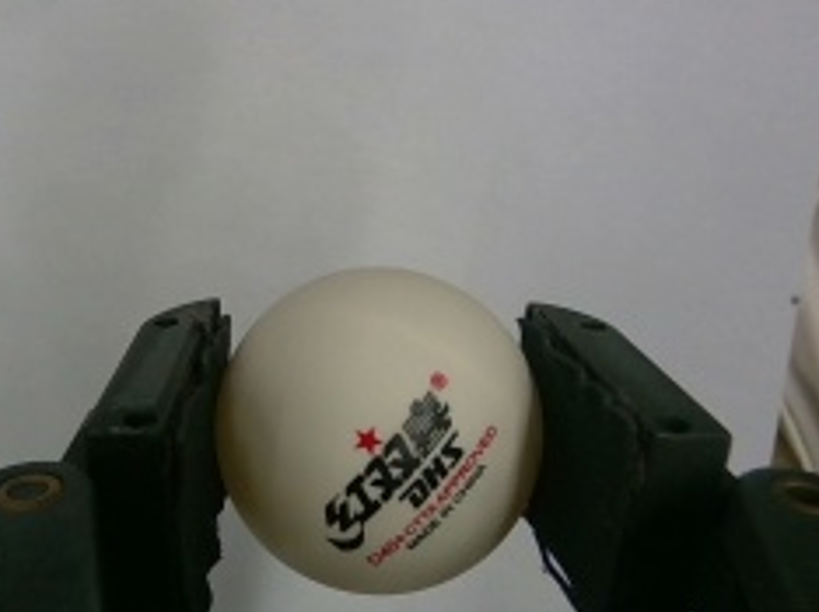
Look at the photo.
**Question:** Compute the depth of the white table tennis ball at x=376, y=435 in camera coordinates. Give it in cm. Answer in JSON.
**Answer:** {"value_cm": 7.1}

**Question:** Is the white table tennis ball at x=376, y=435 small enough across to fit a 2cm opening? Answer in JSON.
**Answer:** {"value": false}

